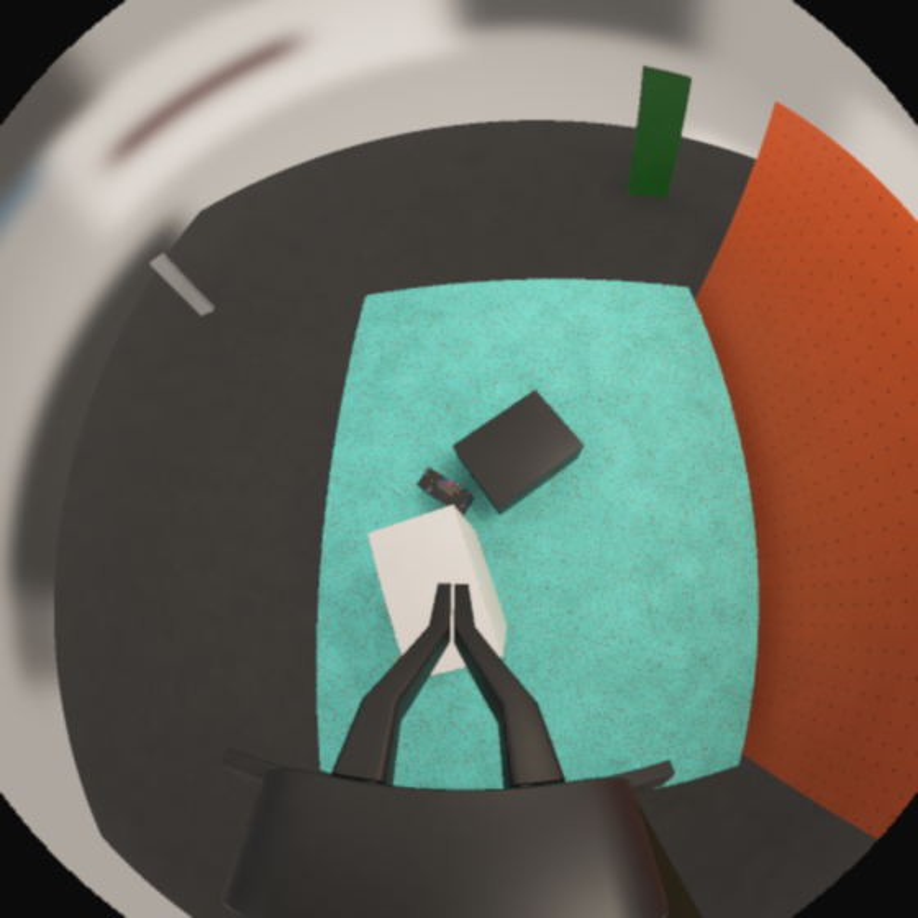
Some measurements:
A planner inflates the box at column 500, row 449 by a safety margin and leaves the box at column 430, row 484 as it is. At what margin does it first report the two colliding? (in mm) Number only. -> 18
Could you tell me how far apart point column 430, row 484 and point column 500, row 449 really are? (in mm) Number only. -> 125
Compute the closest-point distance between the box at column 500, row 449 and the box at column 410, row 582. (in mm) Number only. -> 48
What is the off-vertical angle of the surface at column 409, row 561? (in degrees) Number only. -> 90
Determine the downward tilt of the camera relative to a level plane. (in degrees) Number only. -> 69
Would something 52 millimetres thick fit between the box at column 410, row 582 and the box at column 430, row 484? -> No.
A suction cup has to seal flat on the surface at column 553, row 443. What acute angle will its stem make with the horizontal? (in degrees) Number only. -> 90
